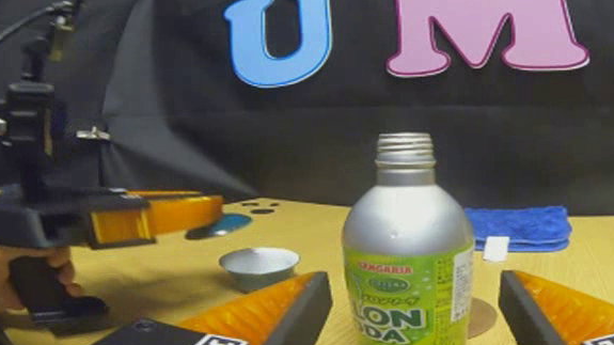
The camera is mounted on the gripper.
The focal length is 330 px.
Question: Camera-to-point column 608, row 29 range?
Answer: about 30.7 cm

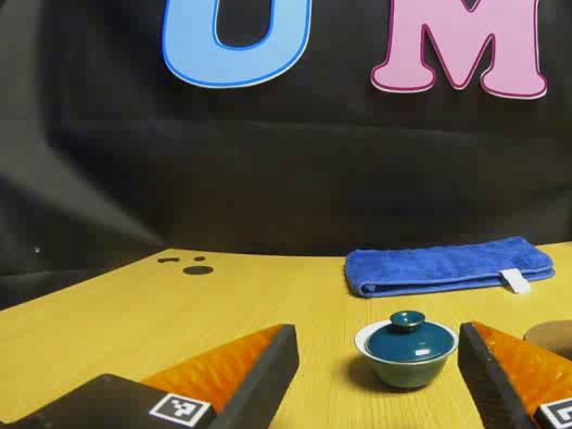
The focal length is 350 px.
Question: Camera-to-point column 314, row 24 range?
Answer: about 56.0 cm

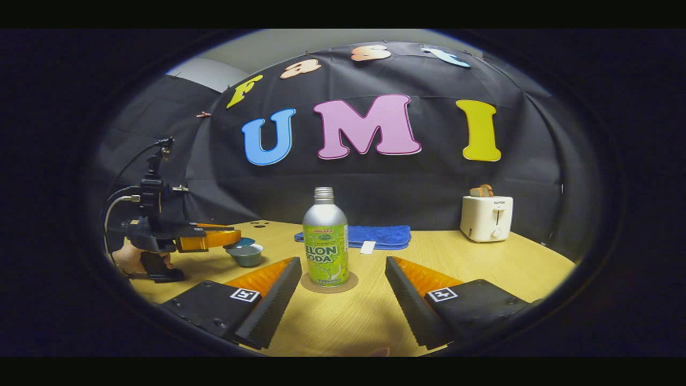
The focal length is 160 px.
Question: Camera-to-point column 375, row 190 range?
Answer: about 56.0 cm

